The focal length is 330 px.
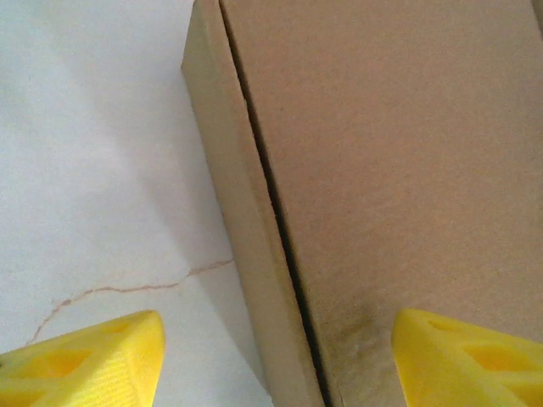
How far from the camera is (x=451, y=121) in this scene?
0.382 feet

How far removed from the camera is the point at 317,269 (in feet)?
0.31

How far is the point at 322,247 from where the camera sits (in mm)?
95

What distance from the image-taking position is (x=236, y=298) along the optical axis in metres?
0.14

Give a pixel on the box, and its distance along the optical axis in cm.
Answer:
[382, 170], 10.4 cm

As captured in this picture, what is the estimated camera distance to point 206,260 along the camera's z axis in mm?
138

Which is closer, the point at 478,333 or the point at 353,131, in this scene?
the point at 478,333

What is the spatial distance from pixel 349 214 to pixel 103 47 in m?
0.11

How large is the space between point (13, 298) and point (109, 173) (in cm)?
5.2

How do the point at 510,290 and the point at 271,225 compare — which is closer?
the point at 271,225

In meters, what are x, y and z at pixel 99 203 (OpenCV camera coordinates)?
(-0.064, 0.000, 0.123)

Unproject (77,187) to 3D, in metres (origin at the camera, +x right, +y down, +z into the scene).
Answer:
(-0.070, -0.005, 0.120)

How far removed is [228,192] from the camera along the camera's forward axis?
119 mm

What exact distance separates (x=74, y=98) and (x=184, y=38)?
4.9cm

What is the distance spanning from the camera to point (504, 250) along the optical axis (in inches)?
4.76

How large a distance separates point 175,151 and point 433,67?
0.10m

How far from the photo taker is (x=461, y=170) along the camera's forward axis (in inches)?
4.58

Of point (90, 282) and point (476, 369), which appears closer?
point (476, 369)
